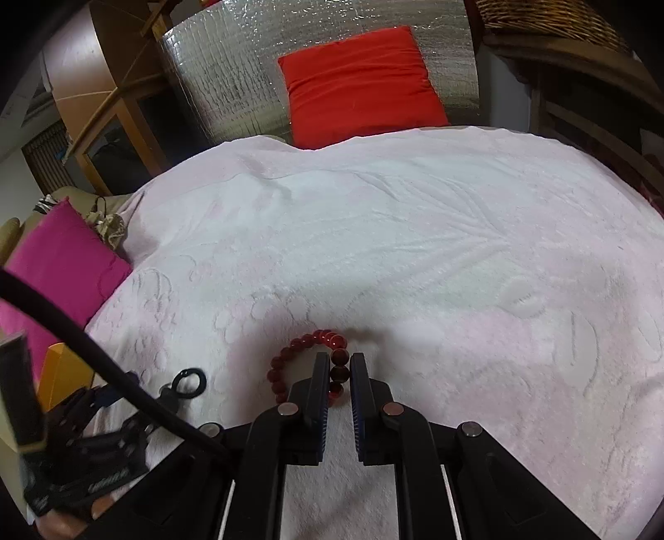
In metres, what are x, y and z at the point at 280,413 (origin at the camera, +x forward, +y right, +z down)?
(0.077, -0.018, 0.040)

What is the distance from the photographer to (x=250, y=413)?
5.97 inches

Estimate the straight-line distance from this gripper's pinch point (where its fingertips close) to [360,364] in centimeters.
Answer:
2.1

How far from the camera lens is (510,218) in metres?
0.19

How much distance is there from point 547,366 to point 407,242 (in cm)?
14.6

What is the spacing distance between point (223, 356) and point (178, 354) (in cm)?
6.3

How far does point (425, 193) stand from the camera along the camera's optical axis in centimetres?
24.7

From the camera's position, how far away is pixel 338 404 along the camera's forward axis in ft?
0.46

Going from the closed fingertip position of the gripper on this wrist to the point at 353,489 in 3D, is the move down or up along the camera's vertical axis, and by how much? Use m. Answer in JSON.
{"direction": "down", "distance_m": 0.069}

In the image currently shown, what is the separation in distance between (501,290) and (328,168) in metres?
0.30

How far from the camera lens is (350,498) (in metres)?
0.10

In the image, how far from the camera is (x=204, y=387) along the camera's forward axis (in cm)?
17.6

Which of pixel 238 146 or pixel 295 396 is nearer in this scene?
pixel 295 396

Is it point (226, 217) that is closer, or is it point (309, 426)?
point (309, 426)

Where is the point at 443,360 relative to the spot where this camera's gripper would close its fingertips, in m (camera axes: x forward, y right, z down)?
(0.007, 0.061, 0.003)

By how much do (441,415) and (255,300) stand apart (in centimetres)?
16.6

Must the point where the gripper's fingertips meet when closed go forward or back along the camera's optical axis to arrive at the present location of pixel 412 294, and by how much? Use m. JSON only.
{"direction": "forward", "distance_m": 0.041}

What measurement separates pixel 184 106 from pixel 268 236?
2.793ft

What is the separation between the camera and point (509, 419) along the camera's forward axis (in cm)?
10.3

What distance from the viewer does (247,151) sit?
422mm

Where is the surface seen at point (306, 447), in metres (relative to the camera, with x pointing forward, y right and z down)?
(0.069, -0.009, 0.048)

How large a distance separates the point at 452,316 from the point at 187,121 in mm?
1046

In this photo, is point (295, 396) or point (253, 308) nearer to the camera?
point (295, 396)

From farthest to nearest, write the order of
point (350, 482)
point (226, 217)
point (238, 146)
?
point (238, 146)
point (226, 217)
point (350, 482)

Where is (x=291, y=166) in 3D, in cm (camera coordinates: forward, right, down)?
(39.5, -7.5, -21.5)

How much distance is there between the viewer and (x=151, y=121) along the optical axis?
1.753ft

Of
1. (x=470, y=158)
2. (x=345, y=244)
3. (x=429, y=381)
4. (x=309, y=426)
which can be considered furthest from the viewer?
(x=470, y=158)
